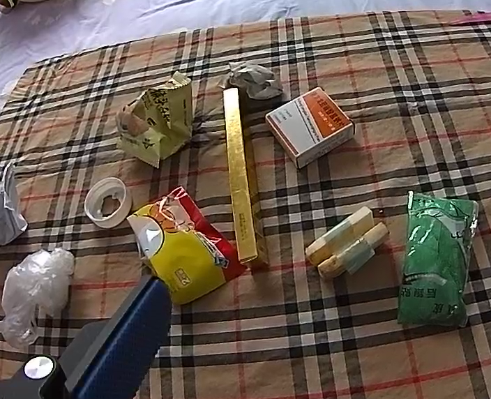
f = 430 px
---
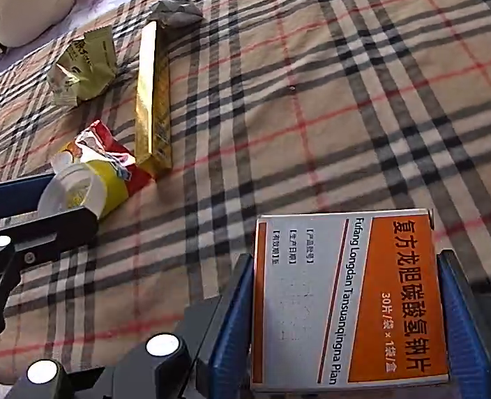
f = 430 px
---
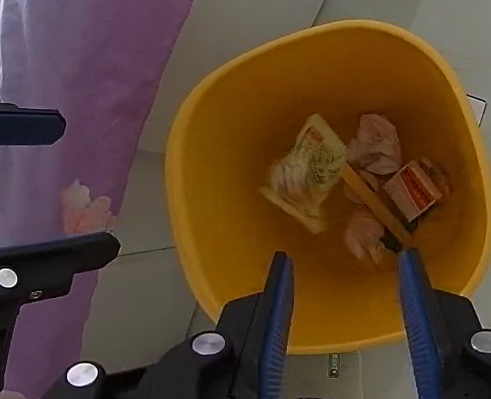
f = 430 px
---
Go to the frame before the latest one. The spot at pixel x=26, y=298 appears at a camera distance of 0.247m.
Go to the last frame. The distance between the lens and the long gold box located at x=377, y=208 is 0.432m.
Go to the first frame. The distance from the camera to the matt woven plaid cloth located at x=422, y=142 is 0.300m.
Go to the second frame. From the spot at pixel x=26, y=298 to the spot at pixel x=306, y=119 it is 0.208m.
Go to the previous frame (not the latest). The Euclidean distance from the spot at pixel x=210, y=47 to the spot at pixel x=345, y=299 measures 0.249m.
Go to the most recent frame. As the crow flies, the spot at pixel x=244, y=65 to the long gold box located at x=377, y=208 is 0.222m.
